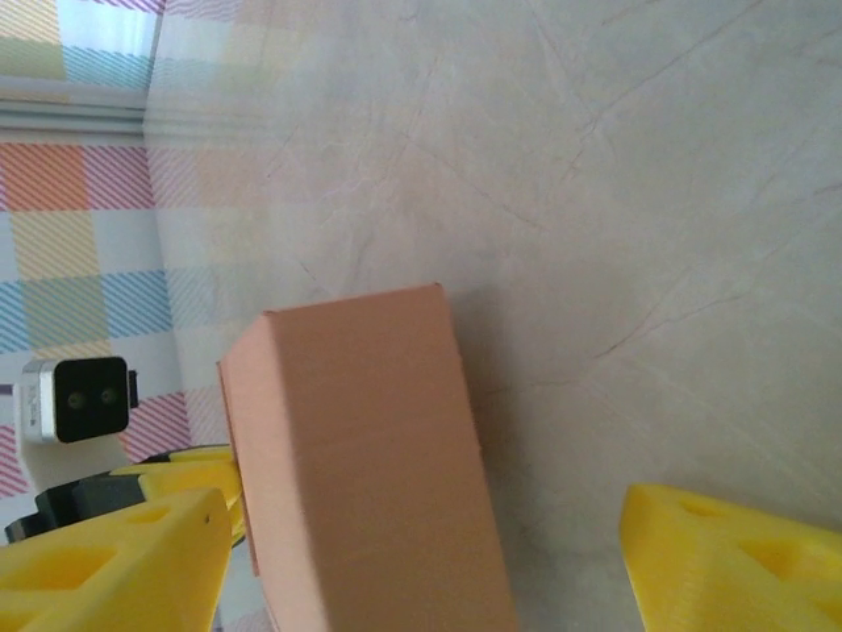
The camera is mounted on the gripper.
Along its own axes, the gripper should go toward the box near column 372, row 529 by 9 mm to the left and 7 mm down.
